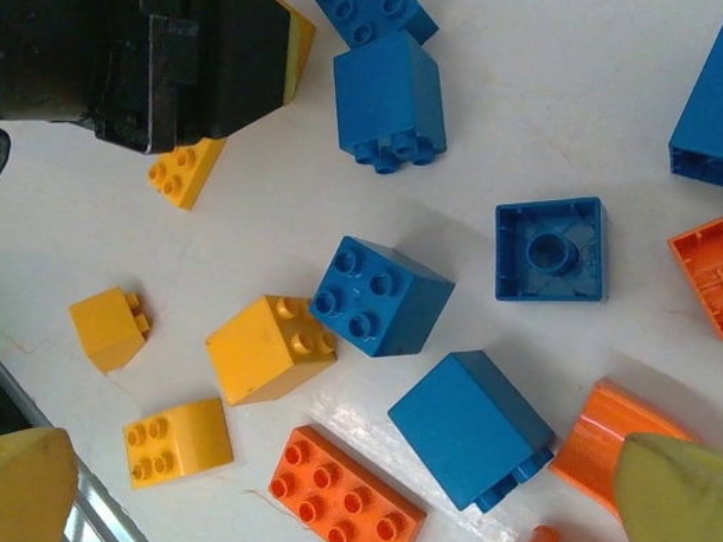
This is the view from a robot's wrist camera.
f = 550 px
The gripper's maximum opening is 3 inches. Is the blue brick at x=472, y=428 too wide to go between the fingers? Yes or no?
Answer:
no
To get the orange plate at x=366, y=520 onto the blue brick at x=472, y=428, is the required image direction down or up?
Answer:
up
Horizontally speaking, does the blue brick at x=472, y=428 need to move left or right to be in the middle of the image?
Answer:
left
